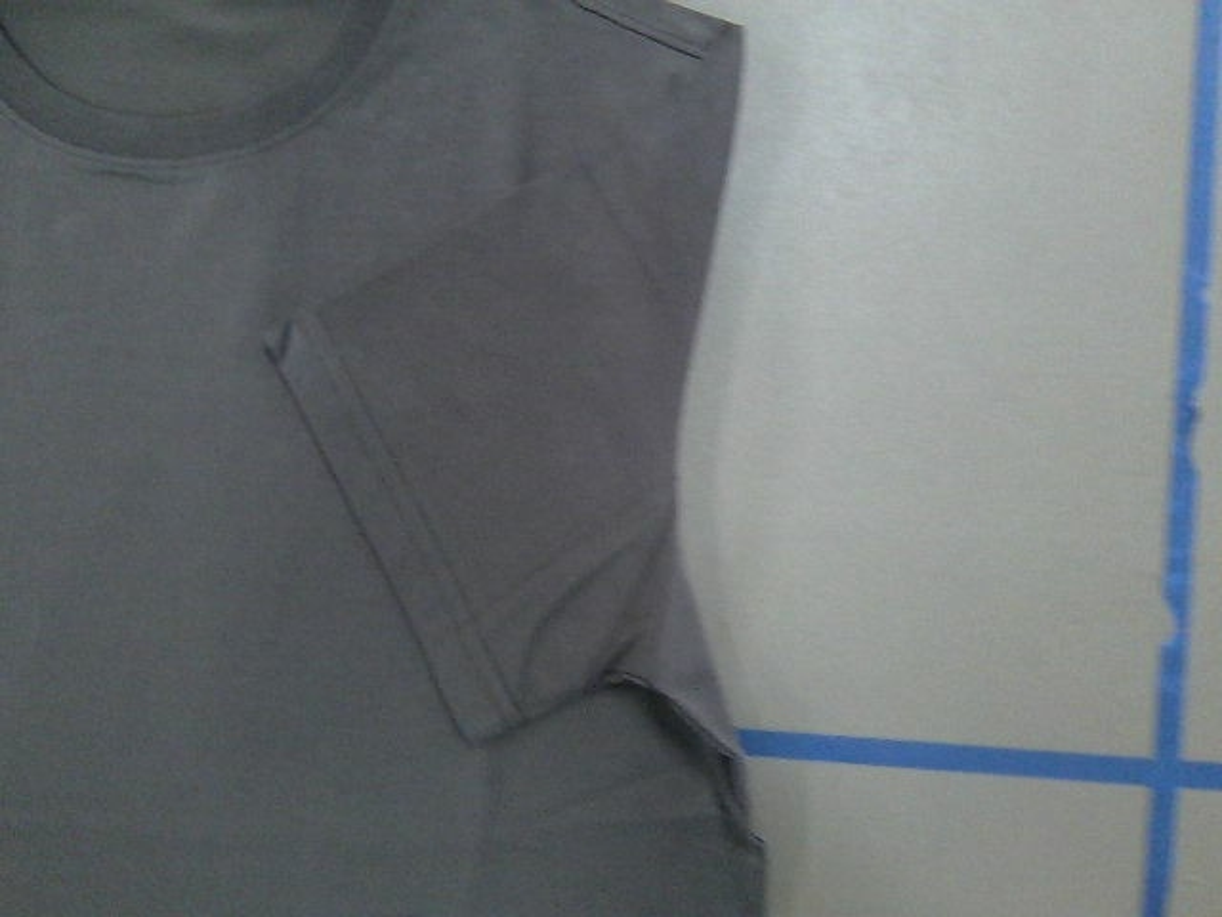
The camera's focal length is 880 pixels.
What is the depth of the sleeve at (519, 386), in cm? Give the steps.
Physical size: about 14.9 cm
Opposite edges: (286, 384), (682, 388)
Size in pixels = sqrt((682 - 286)^2 + (388 - 384)^2) = 396 px
Depth = focal length * physical size / size in pixels = 880 * 14.9 / 396 = 33.1 cm
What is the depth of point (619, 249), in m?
0.33
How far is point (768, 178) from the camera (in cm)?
33.1
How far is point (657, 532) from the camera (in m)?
0.32
